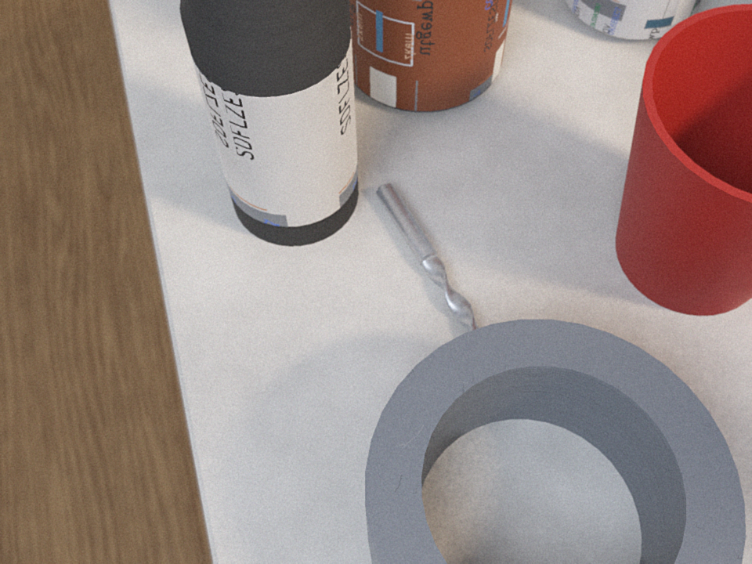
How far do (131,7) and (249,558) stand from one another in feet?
0.889

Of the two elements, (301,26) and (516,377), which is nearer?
(301,26)

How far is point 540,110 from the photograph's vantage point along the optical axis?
0.372 meters

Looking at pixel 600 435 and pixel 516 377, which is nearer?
pixel 516 377

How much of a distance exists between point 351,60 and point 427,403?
117mm

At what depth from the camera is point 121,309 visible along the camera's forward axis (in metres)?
1.269

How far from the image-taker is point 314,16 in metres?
0.247

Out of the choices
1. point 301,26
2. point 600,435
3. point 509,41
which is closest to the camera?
point 301,26

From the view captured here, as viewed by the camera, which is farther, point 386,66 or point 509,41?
point 509,41

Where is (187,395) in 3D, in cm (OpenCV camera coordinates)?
(-6.9, 4.2, 30.8)

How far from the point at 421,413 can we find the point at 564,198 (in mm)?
138

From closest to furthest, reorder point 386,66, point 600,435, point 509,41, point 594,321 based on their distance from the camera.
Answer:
1. point 600,435
2. point 594,321
3. point 386,66
4. point 509,41

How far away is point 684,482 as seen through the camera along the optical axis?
24.2cm

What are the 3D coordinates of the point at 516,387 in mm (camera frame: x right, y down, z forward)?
(46, 35, 274)

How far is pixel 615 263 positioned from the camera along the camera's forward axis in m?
0.333

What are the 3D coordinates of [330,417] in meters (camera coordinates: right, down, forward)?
(-0.017, 0.049, 0.303)

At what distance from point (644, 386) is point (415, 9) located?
0.534 ft

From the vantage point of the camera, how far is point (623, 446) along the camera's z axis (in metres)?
0.279

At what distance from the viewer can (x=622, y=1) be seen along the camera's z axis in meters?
0.369

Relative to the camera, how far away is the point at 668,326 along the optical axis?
0.319 meters

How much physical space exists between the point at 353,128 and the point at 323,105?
0.113ft

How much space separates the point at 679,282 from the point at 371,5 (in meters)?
0.156

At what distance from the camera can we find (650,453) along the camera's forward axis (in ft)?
0.859
